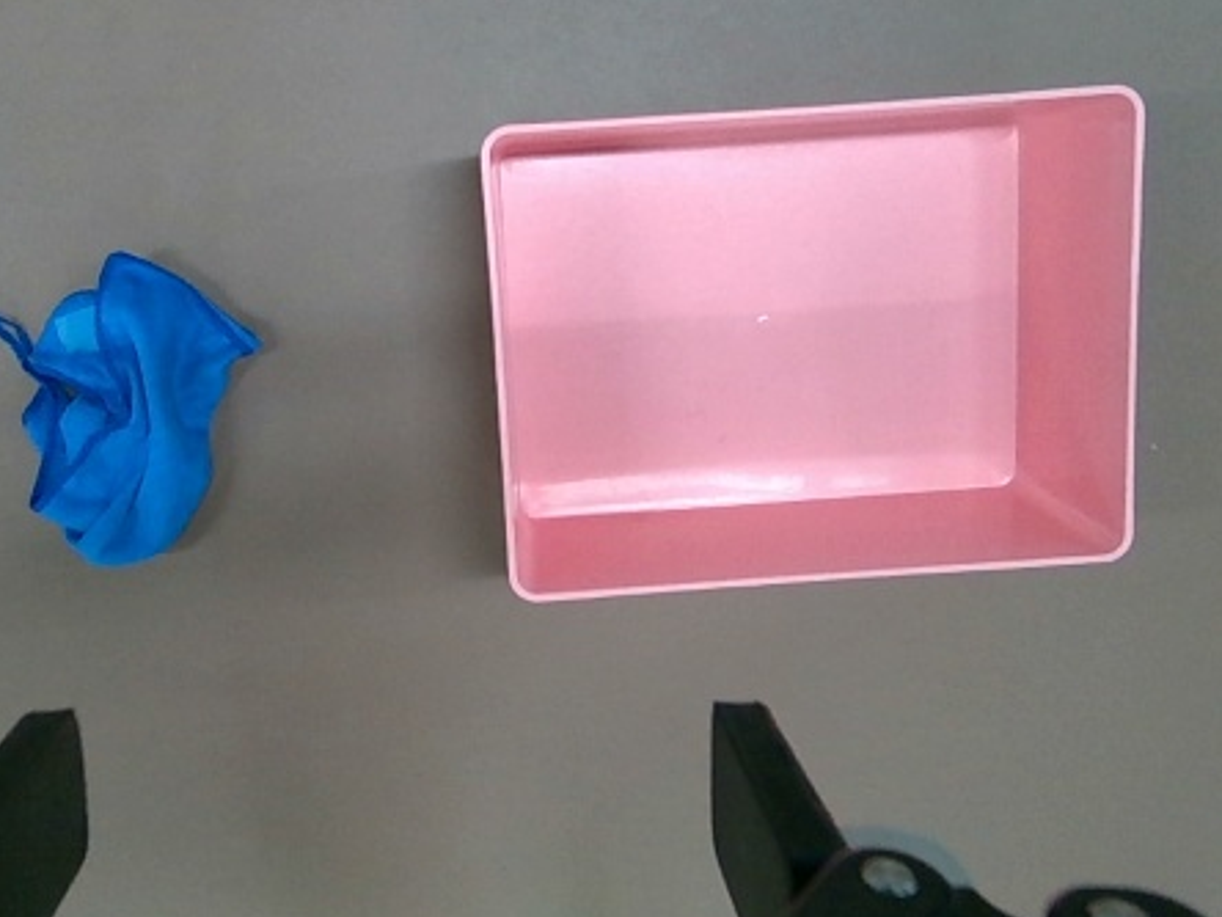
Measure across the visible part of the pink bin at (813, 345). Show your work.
True size ≈ 33.5 cm
Edge pixels: (498, 365), (1135, 323)
Size in the image = √((1135 − 498)² + (365 − 323)²) = 638 px
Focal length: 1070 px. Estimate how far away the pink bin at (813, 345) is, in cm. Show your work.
Depth = focal length × true size ÷ size in the image = 1070 × 33.5 ÷ 638 = 56.2 cm
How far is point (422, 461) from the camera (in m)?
0.637
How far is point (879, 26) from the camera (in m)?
0.589
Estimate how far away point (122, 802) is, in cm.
67.8
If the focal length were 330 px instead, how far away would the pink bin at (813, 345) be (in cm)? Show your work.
Depth = focal length × true size ÷ size in the image = 330 × 33.5 ÷ 638 = 17.3 cm
